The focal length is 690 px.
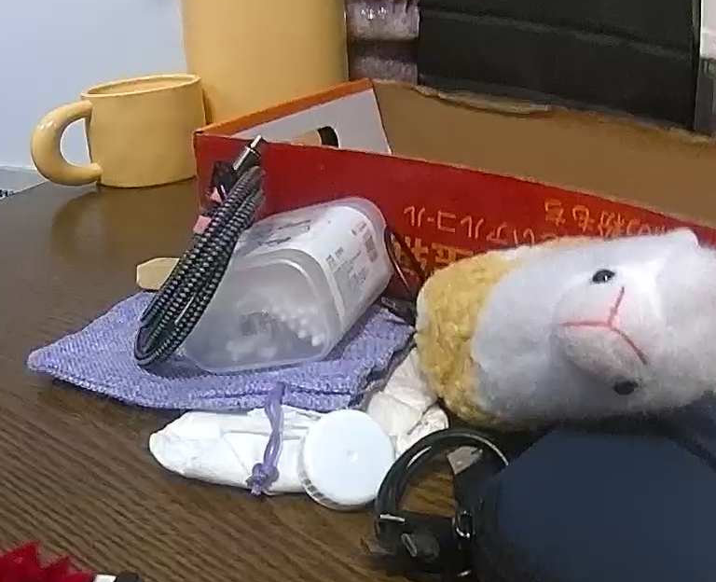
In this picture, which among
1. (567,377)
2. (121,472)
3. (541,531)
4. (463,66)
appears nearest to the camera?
(541,531)

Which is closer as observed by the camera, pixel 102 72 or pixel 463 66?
pixel 463 66

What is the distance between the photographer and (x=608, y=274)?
166 millimetres

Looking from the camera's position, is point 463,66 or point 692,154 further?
point 463,66

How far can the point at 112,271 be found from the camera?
37.2 cm

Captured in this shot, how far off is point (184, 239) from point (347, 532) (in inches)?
10.29

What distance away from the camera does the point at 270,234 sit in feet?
0.884

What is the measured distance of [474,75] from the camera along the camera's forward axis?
0.628m

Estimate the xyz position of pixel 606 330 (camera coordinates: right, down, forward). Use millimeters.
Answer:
(59, 7, 158)

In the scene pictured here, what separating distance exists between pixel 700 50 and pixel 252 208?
45.2cm

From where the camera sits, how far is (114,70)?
1017mm

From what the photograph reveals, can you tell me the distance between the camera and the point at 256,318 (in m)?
0.250

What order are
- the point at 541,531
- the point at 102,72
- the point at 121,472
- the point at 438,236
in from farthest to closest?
1. the point at 102,72
2. the point at 438,236
3. the point at 121,472
4. the point at 541,531

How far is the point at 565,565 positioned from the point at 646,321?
0.196 ft

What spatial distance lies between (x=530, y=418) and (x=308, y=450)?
6.7cm

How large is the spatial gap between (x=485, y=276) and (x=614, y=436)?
0.218 ft

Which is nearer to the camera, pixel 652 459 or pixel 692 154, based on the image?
pixel 652 459

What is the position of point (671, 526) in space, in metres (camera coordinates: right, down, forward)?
(0.083, 0.054, 0.158)

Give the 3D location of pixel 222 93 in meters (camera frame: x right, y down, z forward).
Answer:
(-0.105, -0.166, 0.558)

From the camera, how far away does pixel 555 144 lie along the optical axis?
0.504 metres

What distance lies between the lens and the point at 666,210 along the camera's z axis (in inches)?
19.21

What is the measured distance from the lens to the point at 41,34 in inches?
42.18

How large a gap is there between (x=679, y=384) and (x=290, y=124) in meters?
0.322
